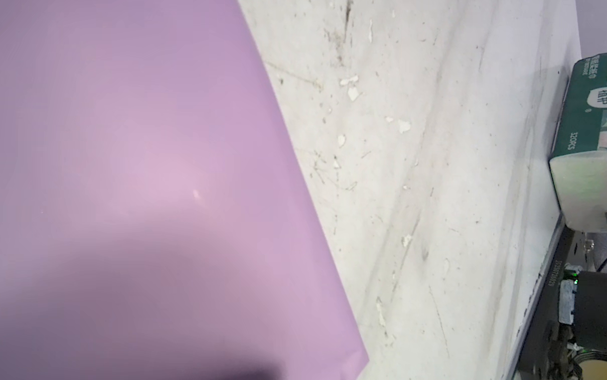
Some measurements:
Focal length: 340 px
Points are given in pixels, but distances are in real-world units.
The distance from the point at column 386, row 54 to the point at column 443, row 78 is 5.0 cm.
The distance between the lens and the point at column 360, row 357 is 12.8 cm.
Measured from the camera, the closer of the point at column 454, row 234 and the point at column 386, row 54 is the point at column 386, row 54.
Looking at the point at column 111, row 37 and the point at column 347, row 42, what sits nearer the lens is the point at column 111, row 37.
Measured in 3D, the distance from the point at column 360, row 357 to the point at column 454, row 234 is 9.0 cm.
